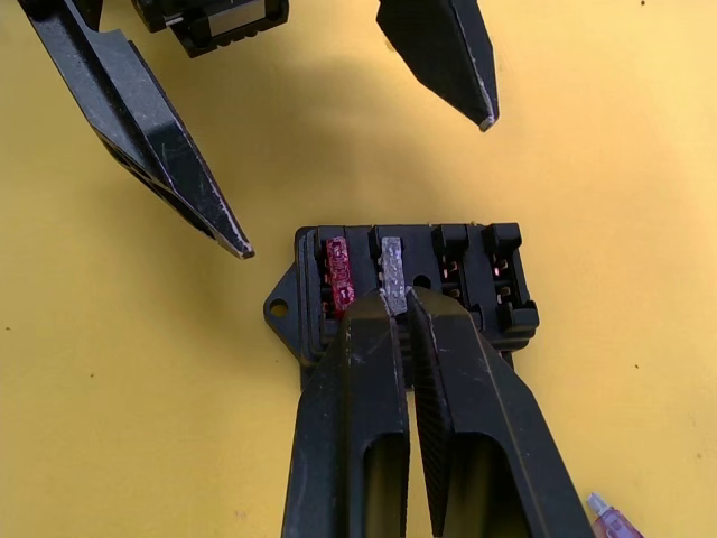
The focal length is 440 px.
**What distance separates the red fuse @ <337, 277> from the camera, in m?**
0.12

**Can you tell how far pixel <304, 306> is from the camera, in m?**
0.12

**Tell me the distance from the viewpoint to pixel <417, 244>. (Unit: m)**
0.13

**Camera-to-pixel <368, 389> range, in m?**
0.06

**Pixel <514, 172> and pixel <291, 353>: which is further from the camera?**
pixel <514, 172>

